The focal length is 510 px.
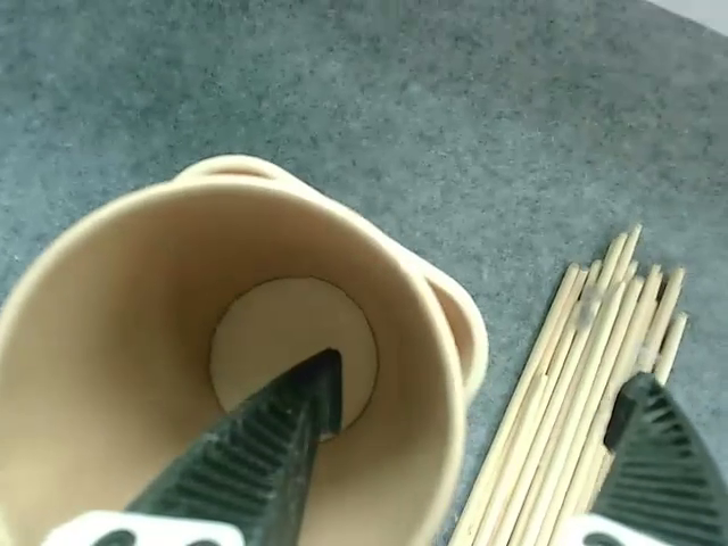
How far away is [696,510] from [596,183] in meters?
0.200

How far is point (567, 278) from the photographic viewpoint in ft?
0.812

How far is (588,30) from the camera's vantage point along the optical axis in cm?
25.7

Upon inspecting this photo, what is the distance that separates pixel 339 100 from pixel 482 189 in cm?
8.0

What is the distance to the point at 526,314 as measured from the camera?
0.248 meters

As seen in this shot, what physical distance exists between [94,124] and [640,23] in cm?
26.9

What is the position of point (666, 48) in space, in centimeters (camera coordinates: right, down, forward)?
(14.7, -11.5, 26.1)

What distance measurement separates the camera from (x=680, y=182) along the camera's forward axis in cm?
25.9

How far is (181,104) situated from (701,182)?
256mm

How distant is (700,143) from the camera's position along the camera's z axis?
26.1cm

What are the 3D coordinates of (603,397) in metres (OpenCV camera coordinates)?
(0.106, 0.058, 0.241)

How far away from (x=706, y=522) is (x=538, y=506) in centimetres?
16.8

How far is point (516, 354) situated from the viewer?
0.807 feet

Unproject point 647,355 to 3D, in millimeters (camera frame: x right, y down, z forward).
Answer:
(129, 39, 244)

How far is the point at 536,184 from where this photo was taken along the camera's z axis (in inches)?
9.89

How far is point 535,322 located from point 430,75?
0.424ft

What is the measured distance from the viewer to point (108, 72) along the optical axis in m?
0.232

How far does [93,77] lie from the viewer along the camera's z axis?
0.759 feet
